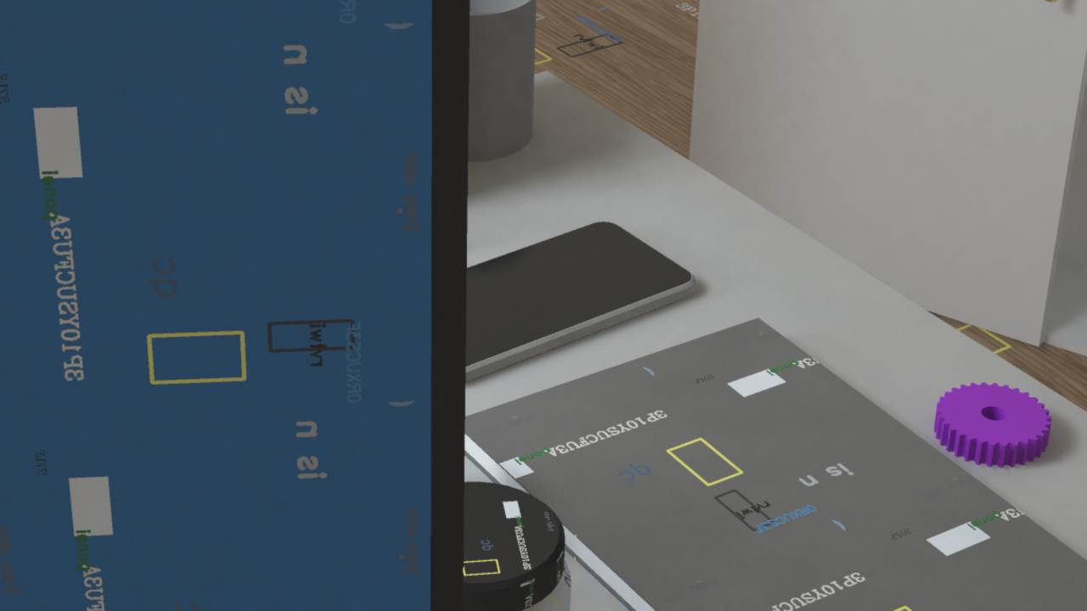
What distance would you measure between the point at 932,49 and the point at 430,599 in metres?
1.604

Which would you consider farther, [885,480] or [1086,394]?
[1086,394]

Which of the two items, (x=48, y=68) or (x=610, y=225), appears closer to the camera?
(x=48, y=68)

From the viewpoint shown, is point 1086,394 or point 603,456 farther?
point 1086,394

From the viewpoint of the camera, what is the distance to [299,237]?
0.585 metres

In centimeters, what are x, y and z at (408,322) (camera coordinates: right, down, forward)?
(-3.4, 0.4, 60.2)

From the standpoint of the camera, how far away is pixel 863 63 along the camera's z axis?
87.42 inches

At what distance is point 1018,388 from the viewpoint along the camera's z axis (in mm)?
1073

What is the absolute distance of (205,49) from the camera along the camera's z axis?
1.824 feet

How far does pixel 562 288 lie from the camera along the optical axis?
112.2 centimetres

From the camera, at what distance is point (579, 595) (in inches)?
36.84

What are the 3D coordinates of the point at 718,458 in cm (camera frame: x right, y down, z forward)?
(7.4, 6.5, 99.7)

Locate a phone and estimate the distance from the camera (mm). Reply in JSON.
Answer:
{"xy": [563, 294], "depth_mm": 1117}

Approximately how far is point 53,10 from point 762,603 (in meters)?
0.456

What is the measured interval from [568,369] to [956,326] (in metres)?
1.269

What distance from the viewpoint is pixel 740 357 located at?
106.6cm

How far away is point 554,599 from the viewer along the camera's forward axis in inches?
30.75

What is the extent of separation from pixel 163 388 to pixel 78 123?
7.8cm
